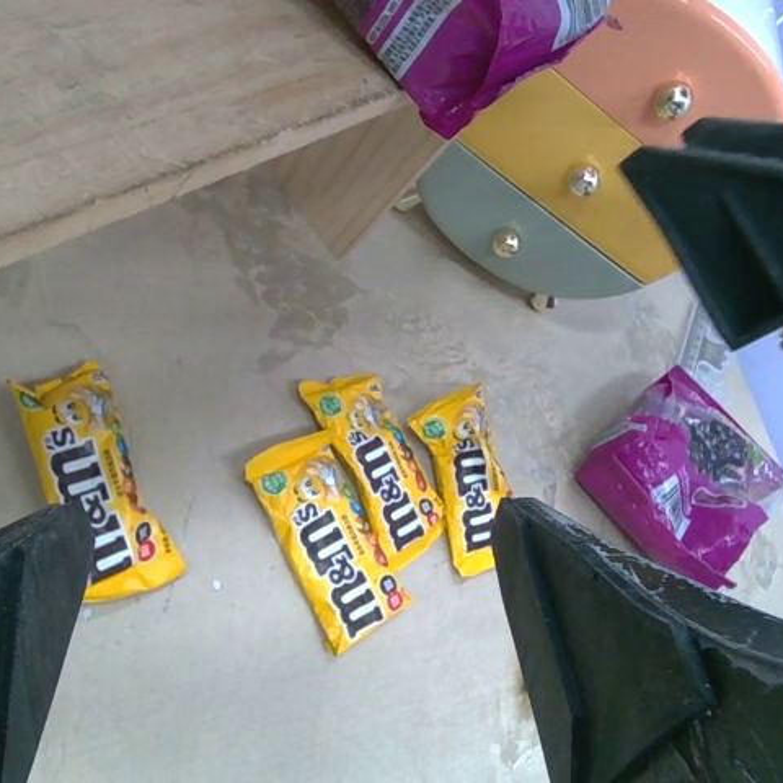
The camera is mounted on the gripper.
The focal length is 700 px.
From the jaws, how far left or right is the packet at column 72, row 424? Reply in plain English. -> About 0.122 metres left, I think.
After going 0.07 metres forward, am I still short of the packet at column 72, row 424? Yes or no? -> Yes.
